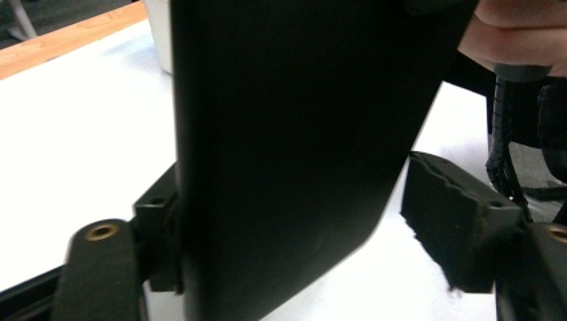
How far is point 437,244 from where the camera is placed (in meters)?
0.084

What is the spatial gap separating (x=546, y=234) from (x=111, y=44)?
45.4cm

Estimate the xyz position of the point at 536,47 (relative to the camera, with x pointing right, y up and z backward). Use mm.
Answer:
(120, 54, -136)

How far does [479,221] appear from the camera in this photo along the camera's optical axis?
0.070 m

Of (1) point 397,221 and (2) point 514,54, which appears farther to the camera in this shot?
(1) point 397,221

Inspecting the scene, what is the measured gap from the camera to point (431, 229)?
0.087m

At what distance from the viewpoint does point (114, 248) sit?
6.1 cm

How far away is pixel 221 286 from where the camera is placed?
0.072 m

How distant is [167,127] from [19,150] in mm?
120

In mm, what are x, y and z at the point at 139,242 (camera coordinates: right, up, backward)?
(-35, -20, -70)

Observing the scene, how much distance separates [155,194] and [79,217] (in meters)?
0.183

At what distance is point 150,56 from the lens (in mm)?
367

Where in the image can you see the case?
(301,134)

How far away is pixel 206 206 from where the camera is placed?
0.202 feet

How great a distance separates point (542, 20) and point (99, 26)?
524mm

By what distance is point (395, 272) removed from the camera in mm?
218

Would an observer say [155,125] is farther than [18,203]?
Yes

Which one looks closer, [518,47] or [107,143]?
[518,47]
